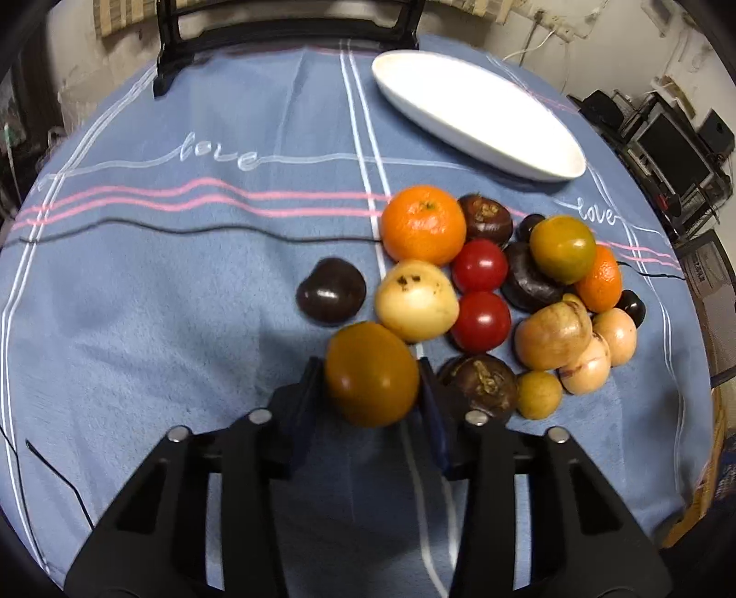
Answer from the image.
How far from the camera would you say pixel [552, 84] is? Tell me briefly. The depth of pixel [552, 84] is 807 mm.
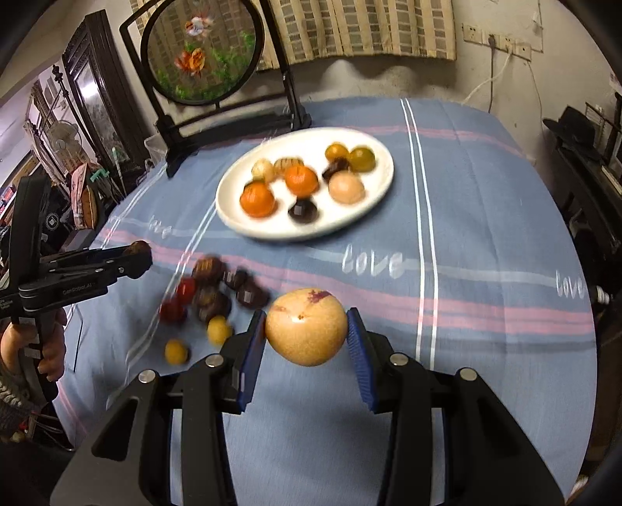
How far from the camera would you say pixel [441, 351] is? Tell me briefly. The depth of pixel [441, 351] is 164 mm.
